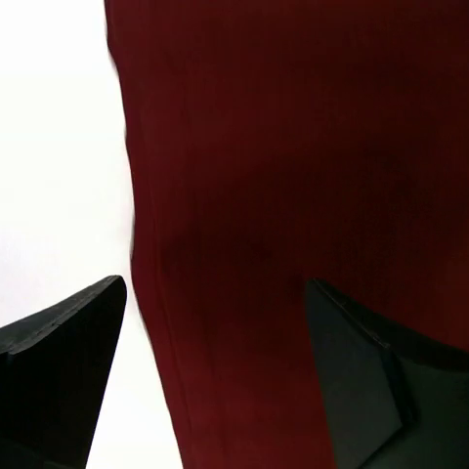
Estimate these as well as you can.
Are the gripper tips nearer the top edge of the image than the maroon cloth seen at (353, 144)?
No.
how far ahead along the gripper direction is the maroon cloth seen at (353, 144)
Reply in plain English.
Depth-wise, along the approach, the maroon cloth seen at (353, 144) lies in front of the fingers by 1.7 in.
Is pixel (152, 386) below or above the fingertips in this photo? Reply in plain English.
In the photo, pixel (152, 386) is below the fingertips.
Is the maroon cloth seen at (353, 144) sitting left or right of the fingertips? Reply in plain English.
To line up with the maroon cloth seen at (353, 144), the gripper must shift right.
